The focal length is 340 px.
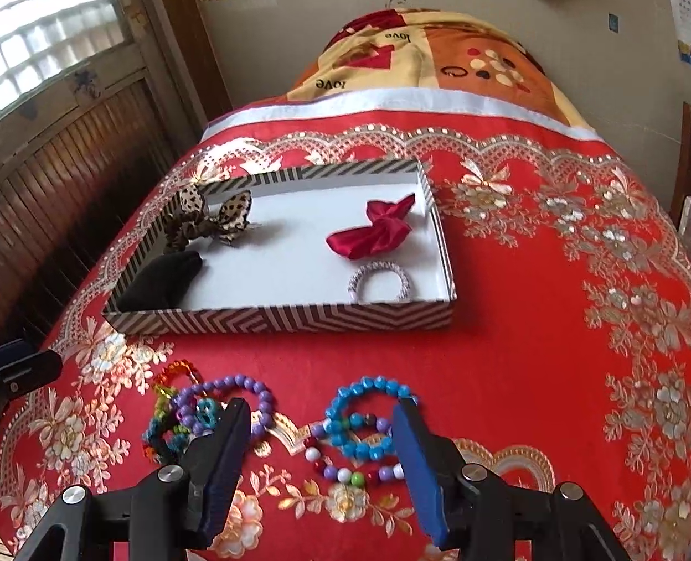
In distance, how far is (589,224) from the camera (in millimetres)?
334

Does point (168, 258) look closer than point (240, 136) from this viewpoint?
Yes

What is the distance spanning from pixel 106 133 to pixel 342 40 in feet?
1.73

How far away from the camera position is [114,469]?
0.665 feet

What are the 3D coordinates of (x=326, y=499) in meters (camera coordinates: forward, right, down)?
(0.184, -0.009, 0.138)

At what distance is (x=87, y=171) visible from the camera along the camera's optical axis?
1.593ft

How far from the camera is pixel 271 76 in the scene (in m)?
0.78

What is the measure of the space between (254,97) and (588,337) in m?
0.93

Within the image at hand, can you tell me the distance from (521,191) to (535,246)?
0.356 feet

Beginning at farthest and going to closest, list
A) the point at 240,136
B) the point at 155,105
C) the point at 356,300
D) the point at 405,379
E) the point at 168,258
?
the point at 155,105
the point at 240,136
the point at 168,258
the point at 356,300
the point at 405,379

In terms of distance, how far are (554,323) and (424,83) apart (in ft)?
1.40

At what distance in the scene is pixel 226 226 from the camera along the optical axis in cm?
37.4

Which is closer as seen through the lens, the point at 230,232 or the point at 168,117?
the point at 230,232

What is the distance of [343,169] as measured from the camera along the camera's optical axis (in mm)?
406

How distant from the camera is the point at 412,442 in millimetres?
91

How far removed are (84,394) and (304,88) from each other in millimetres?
564

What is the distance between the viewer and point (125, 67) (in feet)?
1.67

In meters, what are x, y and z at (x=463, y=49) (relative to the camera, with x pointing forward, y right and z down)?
(0.544, 0.245, -0.471)

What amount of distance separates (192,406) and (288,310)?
103 millimetres

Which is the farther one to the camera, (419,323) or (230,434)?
(419,323)

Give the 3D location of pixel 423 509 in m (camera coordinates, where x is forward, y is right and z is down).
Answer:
(0.071, 0.021, 0.057)

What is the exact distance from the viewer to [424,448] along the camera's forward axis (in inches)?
3.33

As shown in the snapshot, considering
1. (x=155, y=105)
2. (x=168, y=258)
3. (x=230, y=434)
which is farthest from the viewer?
(x=155, y=105)
